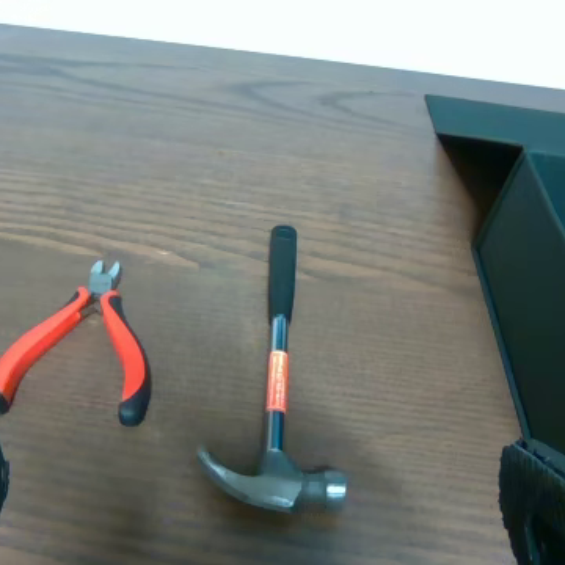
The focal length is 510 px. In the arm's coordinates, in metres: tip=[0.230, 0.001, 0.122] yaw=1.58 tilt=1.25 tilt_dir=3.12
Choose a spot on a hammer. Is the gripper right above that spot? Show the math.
Hammer: at (280, 369)
Going straight down, the gripper lands: below the picture
Offset right in the picture: about 0.025 m
Offset up in the picture: about 0.109 m
Picture right, in the arm's axes = (cos(yaw), sin(yaw)) = (cos(1.58), sin(1.58)) = (-0.009, 1.000)
Picture up, in the arm's axes = (-sin(yaw), cos(yaw)) = (-1.000, -0.009)
Move = offset right * picture right + offset up * picture up = 0.025 * (-0.009, 1.000) + 0.109 * (-1.000, -0.009) = (-0.109, 0.024) m
Target = tip + move = (0.230, 0.001) + (-0.109, 0.024) = (0.121, 0.025) m
Length of the move = sqrt((-0.109)^2 + 0.024^2) = 0.112 m
Lined up (within 0.02 m)? 0.112 >= 0.02, so no
